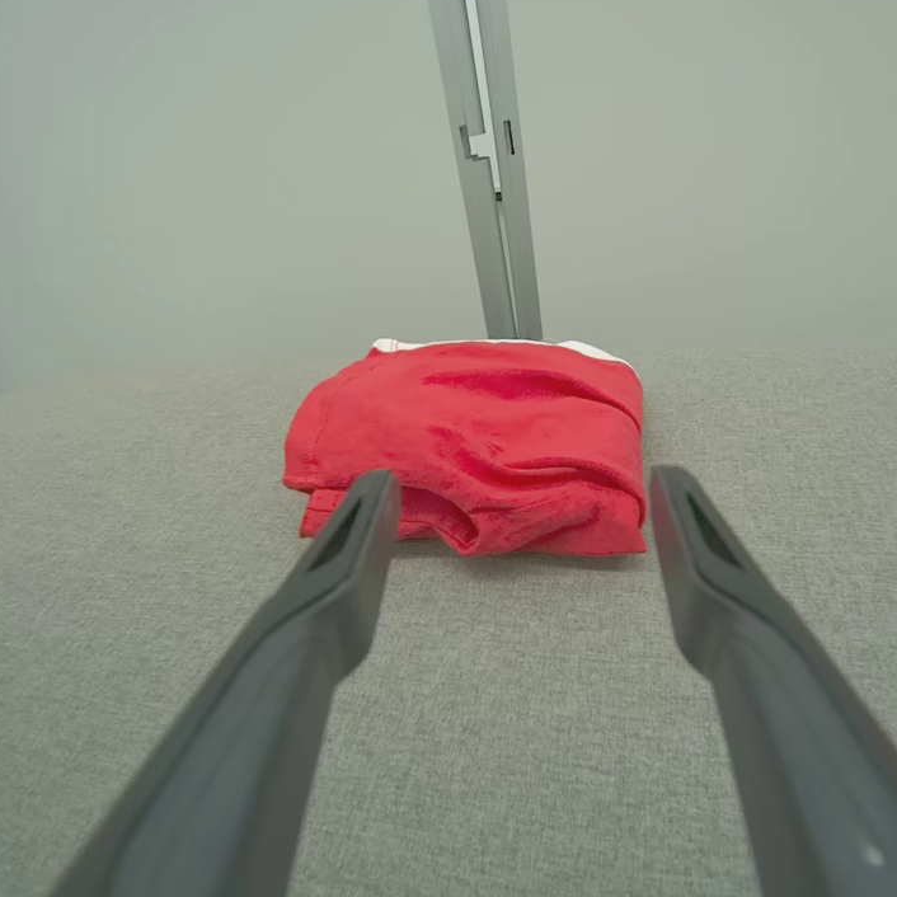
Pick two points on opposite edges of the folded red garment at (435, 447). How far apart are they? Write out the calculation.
Real size ≈ 16.7 cm
Edge pixels: (284, 446), (642, 449)
Size in the image = sqrt((642 - 284)^2 + (449 - 446)^2) = 358 px
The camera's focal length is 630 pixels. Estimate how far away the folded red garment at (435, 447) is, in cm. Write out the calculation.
Distance = focal length * real size / size in the image = 630 * 16.7 / 358 = 29.4 cm
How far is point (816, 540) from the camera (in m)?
0.259
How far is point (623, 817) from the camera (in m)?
0.183
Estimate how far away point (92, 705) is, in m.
0.246
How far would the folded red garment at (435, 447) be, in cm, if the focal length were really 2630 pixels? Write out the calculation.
Distance = focal length * real size / size in the image = 2630 * 16.7 / 358 = 122.7 cm
